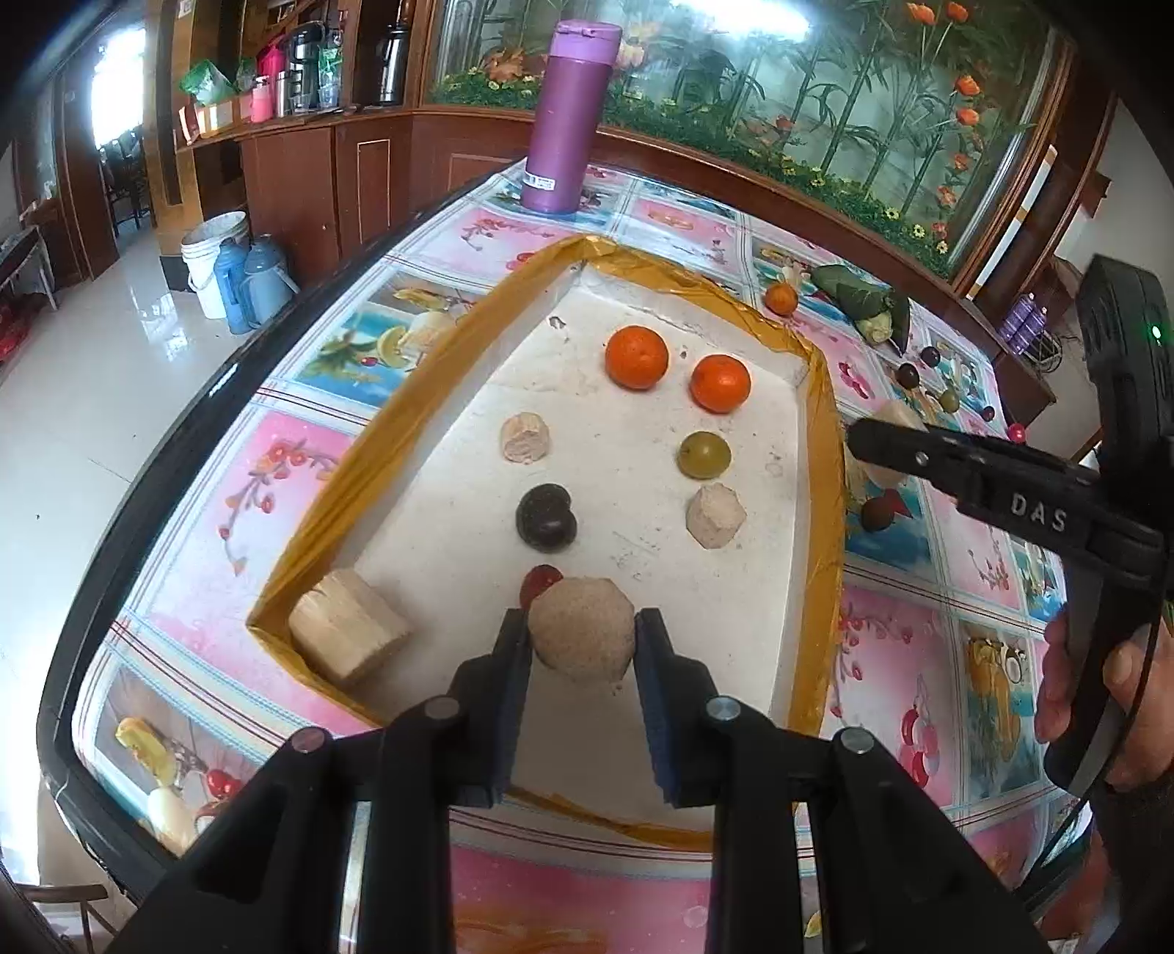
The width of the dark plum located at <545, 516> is 2.3cm.
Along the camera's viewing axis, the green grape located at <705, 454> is 21.1cm out.
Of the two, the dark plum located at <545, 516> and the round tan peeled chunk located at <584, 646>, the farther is the dark plum.
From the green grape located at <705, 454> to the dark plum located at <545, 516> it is 8.8cm.
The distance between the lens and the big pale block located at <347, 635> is 11.5cm.
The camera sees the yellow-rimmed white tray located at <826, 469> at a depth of 21.0cm.
